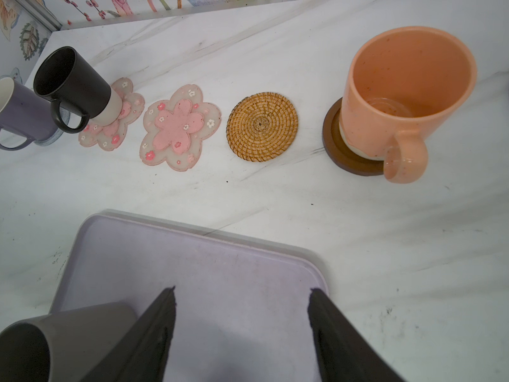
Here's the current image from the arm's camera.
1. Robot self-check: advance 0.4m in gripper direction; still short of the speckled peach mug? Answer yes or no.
No
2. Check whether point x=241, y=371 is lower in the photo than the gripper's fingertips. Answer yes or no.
Yes
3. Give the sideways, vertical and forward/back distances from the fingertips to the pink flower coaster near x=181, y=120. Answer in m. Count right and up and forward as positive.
[-0.105, 0.015, 0.309]
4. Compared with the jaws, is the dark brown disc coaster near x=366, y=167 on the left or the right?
right
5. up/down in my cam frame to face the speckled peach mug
up
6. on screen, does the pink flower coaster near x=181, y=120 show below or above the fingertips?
Above
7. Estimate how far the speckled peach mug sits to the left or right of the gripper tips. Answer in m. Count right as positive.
0.172
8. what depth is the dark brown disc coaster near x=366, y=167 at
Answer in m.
0.253
